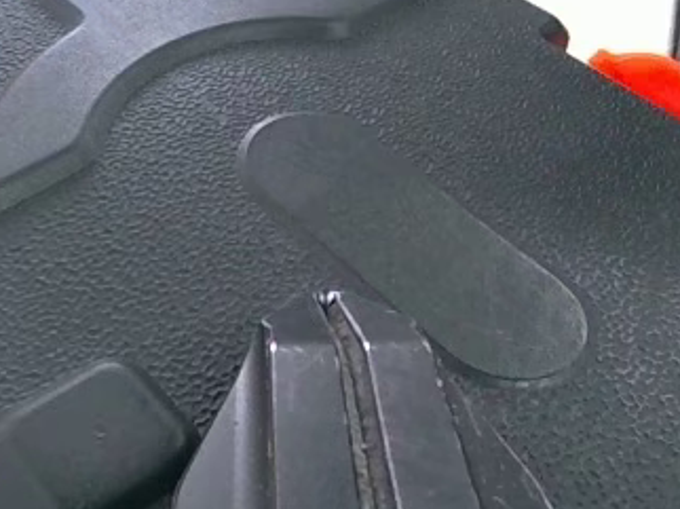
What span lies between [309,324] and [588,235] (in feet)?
0.211

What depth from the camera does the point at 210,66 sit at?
0.152m

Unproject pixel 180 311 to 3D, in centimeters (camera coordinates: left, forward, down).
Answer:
(2.3, 11.8, 0.8)

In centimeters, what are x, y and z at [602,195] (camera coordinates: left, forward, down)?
(-4.2, 13.9, -0.9)

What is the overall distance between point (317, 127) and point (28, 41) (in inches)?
2.26

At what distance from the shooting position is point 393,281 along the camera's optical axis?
0.397 feet

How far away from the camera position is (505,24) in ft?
0.559

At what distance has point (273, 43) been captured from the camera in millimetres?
159

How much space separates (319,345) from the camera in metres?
0.077

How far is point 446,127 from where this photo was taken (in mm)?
147

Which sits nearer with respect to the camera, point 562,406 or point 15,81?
point 562,406

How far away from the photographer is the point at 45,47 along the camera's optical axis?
0.498 ft

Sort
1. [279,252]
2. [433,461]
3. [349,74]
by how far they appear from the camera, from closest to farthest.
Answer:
[433,461] < [279,252] < [349,74]

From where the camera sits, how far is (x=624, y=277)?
0.128 m

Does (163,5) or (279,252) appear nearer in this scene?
(279,252)

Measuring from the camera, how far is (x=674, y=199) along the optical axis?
0.140m

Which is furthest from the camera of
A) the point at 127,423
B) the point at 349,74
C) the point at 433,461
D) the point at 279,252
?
the point at 349,74

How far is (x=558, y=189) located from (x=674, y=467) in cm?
4.9

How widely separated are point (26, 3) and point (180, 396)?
0.094 m

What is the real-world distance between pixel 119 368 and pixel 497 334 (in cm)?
5.1

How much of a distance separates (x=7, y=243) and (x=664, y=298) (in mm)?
97

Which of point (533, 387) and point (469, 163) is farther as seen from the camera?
point (469, 163)

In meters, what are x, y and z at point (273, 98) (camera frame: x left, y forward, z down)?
(0.012, 0.149, -0.028)
